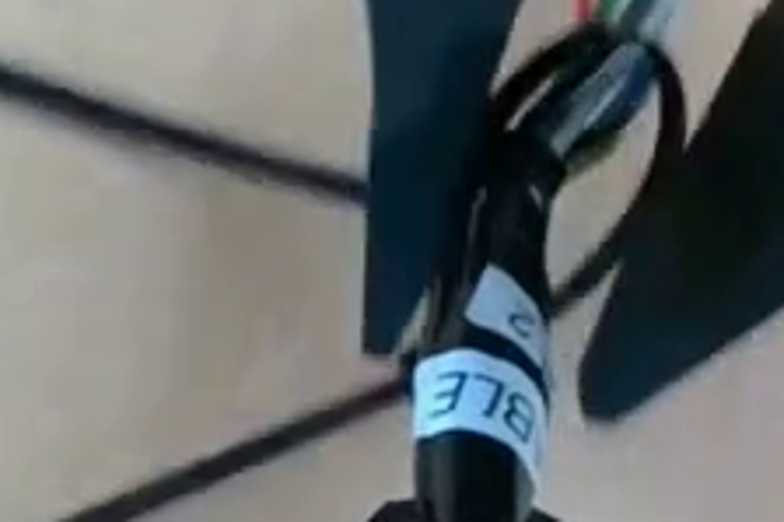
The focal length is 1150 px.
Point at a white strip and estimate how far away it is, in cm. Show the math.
Location: (481, 397)
Edges: (413, 382), (545, 430)
Size in pixels = √((545 - 413)² + (430 - 382)²) = 140 px
Real size ≈ 1.2 cm
Distance = focal length × real size / size in pixels = 1150 × 1.2 / 140 = 9.9 cm
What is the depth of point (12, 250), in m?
0.157
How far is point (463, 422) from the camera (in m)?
0.099
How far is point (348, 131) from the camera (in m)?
0.180
